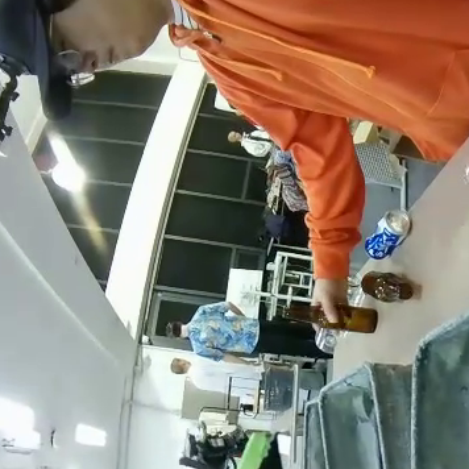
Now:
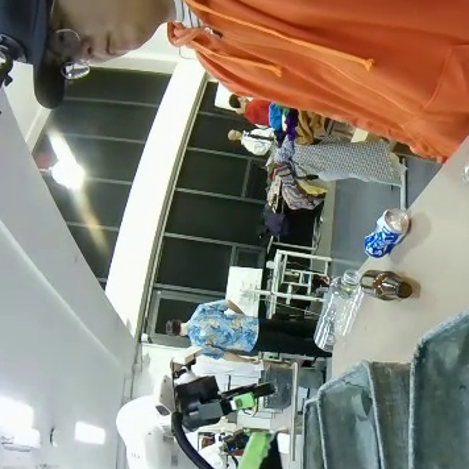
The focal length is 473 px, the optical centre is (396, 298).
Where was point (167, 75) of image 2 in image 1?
[167, 77]
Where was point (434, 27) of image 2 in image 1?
[434, 28]
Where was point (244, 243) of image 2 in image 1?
[244, 244]
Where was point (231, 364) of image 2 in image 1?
[231, 366]
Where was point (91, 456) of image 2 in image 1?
[92, 458]
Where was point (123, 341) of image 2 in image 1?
[123, 343]
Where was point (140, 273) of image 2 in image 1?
[140, 275]
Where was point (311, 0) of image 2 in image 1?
[312, 2]
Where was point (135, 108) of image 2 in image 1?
[134, 110]
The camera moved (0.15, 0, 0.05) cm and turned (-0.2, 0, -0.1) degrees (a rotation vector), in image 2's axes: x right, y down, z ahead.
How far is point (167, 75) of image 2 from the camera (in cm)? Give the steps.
In image 1: (167, 77)
Lens distortion: too large to triangulate
Depth by eye ≈ 595.1 cm
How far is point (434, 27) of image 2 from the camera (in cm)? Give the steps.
In image 1: (434, 28)
Lens distortion: too large to triangulate
Depth by eye ≈ 50.0 cm
